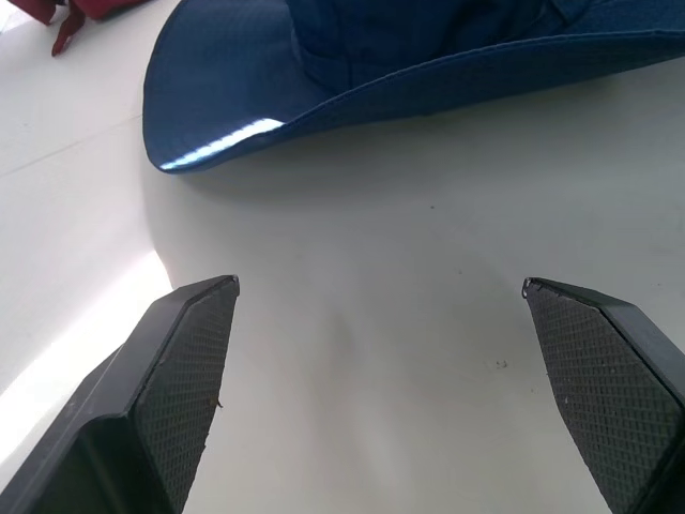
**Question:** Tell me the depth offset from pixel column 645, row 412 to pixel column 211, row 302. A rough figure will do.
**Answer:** 22 millimetres.

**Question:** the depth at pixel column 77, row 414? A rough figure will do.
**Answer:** 56 millimetres.

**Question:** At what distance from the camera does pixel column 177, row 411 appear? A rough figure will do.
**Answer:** 67 millimetres.

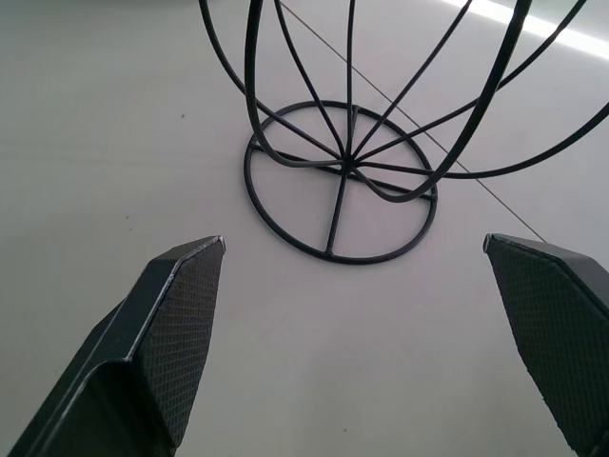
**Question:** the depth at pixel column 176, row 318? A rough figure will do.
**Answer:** 69 millimetres.

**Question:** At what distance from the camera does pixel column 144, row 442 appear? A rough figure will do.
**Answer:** 64 millimetres.

